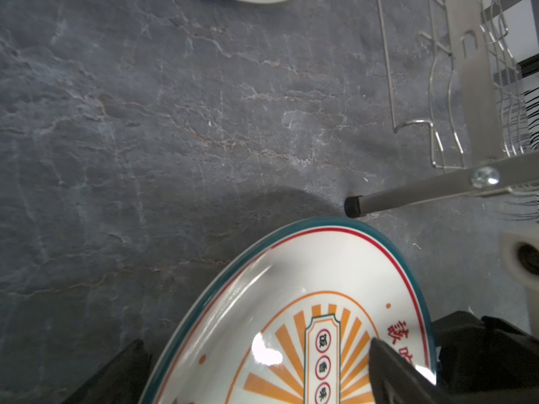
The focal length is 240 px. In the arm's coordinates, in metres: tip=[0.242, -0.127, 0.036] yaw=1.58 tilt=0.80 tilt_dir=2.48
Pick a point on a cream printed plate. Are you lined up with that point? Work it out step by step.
Cream printed plate: pixel (265, 354)
Going straight down, the gripper lands at: (239, 338)
Error right in the picture ≈ 0.016 m
Error up in the picture ≈ -0.011 m
Picture right, in the arm's axes = (cos(yaw), sin(yaw)) = (cos(1.58), sin(1.58)) = (-0.009, 1.000)
Picture up, in the arm's axes = (-sin(yaw), cos(yaw)) = (-1.000, -0.009)
Move = error right × picture right + error up × picture up = 0.016 × (-0.009, 1.000) + (-0.011) × (-1.000, -0.009) = (0.011, 0.016) m
Target = tip + move = (0.242, -0.127) + (0.011, 0.016) = (0.253, -0.111) m
Distance to move = √(0.011² + 0.016²) = 0.019 m
Lined up (within 0.02 m)? 0.019 < 0.02, so yes
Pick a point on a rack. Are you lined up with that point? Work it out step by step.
Rack: pixel (498, 166)
Going straight down, the gripper lands at: (239, 338)
Error right in the picture ≈ 0.095 m
Error up in the picture ≈ 0.071 m
Picture right, in the arm's axes = (cos(yaw), sin(yaw)) = (cos(1.58), sin(1.58)) = (-0.009, 1.000)
Picture up, in the arm's axes = (-sin(yaw), cos(yaw)) = (-1.000, -0.009)
Move = error right × picture right + error up × picture up = 0.095 × (-0.009, 1.000) + 0.071 × (-1.000, -0.009) = (-0.072, 0.094) m
Target = tip + move = (0.242, -0.127) + (-0.072, 0.094) = (0.170, -0.033) m
Distance to move = √((-0.072)² + 0.094²) = 0.118 m
Lined up (within 0.02 m)? 0.118 ≥ 0.02, so no
